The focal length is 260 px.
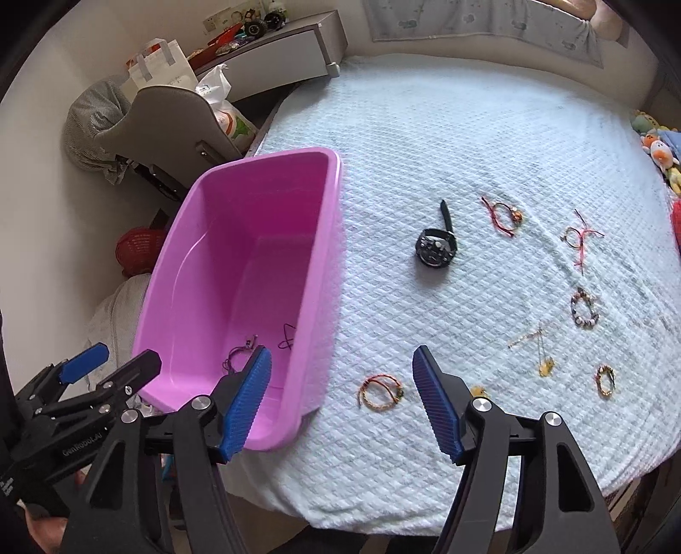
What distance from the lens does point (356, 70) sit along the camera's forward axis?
0.750m

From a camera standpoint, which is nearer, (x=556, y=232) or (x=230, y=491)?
(x=230, y=491)

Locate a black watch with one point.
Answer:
[436, 246]

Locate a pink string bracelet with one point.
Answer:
(579, 235)

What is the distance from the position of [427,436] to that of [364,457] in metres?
0.097

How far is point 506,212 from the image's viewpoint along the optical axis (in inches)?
16.24

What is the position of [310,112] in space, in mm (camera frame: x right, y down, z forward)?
(-94, -541, 659)

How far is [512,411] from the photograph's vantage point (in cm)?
29.8

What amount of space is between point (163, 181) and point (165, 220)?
51.2 centimetres

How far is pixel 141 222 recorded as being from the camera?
101.0cm

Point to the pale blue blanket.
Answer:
(467, 127)

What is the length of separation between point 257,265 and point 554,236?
588 mm

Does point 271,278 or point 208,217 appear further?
point 271,278

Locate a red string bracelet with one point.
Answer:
(502, 214)

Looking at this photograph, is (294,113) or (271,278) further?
(294,113)

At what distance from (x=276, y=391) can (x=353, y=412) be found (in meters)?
0.130

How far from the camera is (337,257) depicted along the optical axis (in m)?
0.369

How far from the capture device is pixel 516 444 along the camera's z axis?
0.206 ft

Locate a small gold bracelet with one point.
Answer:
(605, 379)

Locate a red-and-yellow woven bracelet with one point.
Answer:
(379, 392)

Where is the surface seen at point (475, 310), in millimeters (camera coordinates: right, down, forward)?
(208, 31, 370)

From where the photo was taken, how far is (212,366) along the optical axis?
0.404m

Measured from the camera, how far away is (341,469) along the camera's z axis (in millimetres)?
326
